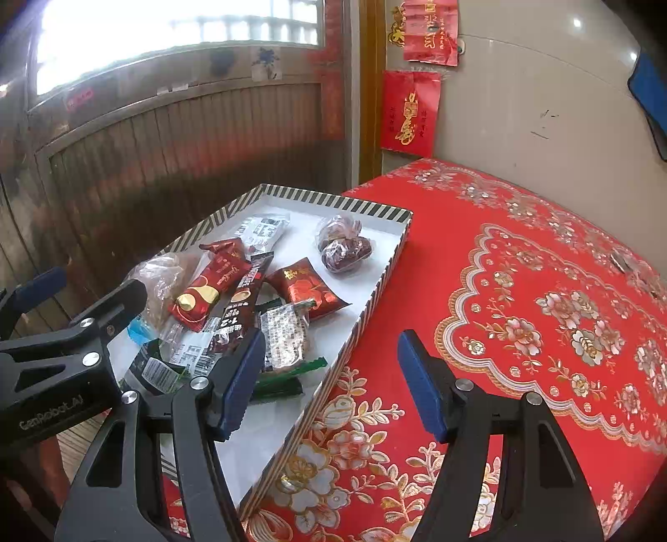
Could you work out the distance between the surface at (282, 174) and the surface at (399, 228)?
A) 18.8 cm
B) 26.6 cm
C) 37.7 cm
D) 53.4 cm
C
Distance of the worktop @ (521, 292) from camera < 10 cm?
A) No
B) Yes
A
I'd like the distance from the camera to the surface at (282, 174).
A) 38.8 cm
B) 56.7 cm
B
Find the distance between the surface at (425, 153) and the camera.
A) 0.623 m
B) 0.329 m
A
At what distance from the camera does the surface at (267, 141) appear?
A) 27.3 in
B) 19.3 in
B
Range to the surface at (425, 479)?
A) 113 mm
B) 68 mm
A
